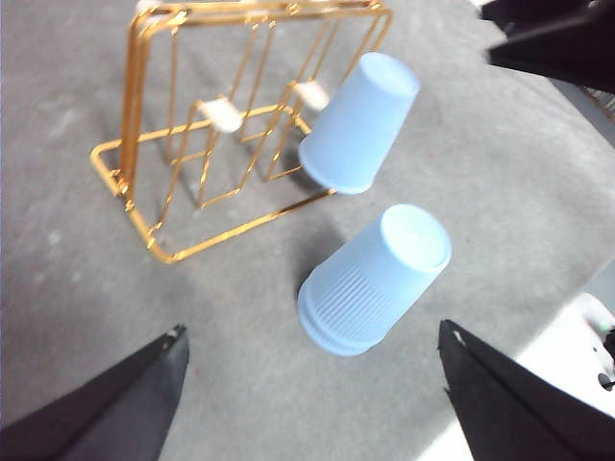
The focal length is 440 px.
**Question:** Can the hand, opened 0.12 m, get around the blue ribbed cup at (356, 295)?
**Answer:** Yes.

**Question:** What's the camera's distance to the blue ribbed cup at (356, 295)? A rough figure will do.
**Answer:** Approx. 0.32 m.

